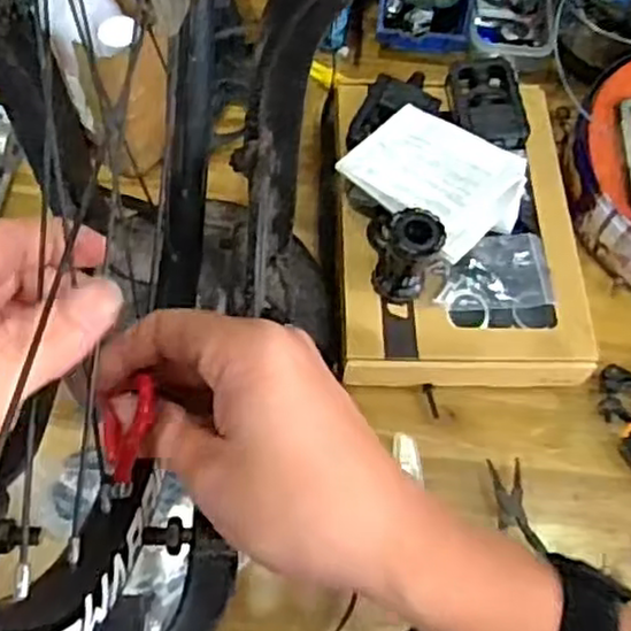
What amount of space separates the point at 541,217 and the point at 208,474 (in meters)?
0.558

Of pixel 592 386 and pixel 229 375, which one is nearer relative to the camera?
pixel 229 375

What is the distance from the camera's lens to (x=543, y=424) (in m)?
0.744

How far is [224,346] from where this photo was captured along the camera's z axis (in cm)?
28.9

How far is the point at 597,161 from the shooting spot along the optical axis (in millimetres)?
767

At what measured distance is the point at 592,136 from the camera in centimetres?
77.8

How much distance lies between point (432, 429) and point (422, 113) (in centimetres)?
29.8

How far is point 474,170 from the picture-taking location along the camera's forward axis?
0.698 meters

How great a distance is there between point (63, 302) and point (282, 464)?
91mm

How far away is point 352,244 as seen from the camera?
728 millimetres

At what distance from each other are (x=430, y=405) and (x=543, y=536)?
0.469 ft

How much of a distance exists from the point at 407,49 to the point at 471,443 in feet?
1.500

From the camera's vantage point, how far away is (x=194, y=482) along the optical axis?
0.956 feet

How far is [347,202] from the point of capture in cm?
75.3

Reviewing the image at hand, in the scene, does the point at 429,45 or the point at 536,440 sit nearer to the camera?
the point at 536,440

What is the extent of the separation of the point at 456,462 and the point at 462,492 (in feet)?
0.081

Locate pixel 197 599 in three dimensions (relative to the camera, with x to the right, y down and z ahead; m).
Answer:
(-0.046, 0.109, 0.328)

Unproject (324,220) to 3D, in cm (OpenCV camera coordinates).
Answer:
(1.0, -10.0, 82.0)

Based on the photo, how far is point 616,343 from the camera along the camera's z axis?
786 mm

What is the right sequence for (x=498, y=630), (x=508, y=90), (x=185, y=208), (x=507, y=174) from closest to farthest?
1. (x=498, y=630)
2. (x=185, y=208)
3. (x=507, y=174)
4. (x=508, y=90)

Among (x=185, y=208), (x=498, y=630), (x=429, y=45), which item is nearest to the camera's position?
(x=498, y=630)

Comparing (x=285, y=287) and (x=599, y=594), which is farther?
(x=285, y=287)

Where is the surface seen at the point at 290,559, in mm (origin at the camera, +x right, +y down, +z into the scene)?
(-8, 79, 275)
